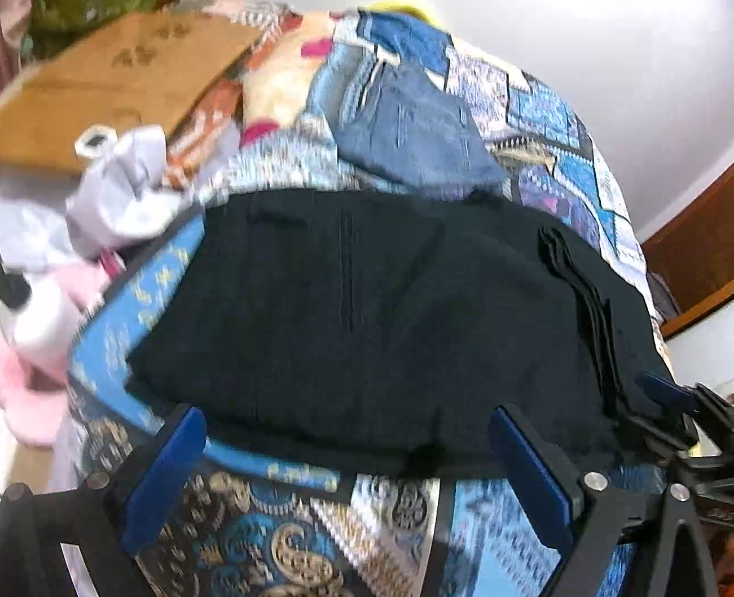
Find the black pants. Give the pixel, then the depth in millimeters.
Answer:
(378, 330), 189 millimeters

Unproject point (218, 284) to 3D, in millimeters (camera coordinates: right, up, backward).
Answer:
(-91, 9, -200)

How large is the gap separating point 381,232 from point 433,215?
0.146 ft

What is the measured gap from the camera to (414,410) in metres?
0.149

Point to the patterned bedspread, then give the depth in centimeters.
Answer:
[289, 555], 10.8 centimeters

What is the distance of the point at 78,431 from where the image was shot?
12.9 cm

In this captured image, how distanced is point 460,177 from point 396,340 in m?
0.312

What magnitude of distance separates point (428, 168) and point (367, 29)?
429mm

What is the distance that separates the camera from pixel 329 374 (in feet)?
0.533

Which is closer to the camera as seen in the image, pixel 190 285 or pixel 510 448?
pixel 510 448

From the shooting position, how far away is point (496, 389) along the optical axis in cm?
16.6

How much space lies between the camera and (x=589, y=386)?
6.81 inches

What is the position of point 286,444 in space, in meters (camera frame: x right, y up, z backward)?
(-0.035, -0.065, -0.142)

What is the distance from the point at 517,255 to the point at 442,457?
167mm

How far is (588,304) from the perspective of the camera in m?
0.202

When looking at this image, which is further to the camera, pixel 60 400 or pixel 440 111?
pixel 440 111

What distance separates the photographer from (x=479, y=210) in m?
0.290

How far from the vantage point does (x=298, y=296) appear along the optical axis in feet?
0.660

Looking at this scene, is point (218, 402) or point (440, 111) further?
point (440, 111)
